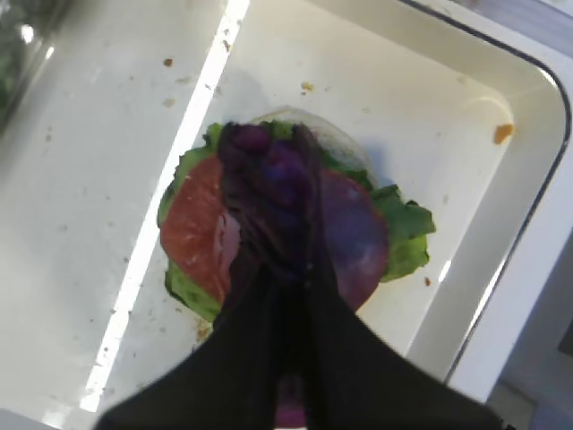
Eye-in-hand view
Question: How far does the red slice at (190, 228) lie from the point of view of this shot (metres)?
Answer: 0.177

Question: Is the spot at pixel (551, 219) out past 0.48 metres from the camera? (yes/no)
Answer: No

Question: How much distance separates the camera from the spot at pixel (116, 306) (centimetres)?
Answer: 20.8

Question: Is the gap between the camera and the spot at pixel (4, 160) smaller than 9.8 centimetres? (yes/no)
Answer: No

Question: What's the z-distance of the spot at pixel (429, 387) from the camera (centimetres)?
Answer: 6.2

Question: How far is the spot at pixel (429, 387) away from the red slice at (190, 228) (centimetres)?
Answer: 13.0

